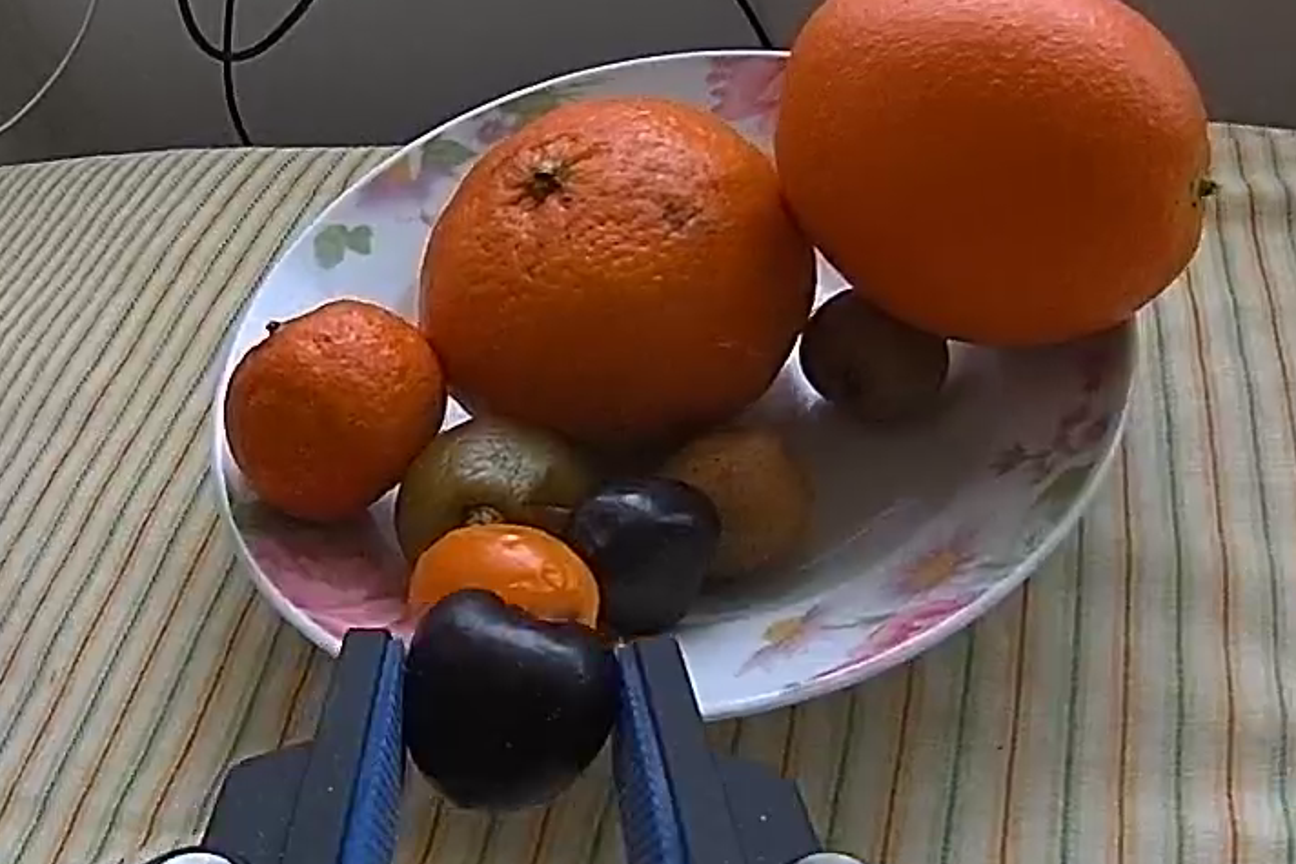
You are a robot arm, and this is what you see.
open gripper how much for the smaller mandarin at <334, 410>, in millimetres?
41 mm, roughly.
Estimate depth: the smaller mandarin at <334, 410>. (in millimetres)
Roughly 183 mm.
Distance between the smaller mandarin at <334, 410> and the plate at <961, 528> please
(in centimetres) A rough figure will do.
Somewhere around 10 cm.
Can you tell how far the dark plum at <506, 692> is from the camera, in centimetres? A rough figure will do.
12 cm.
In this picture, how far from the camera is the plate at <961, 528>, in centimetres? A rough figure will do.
I'd estimate 17 cm.
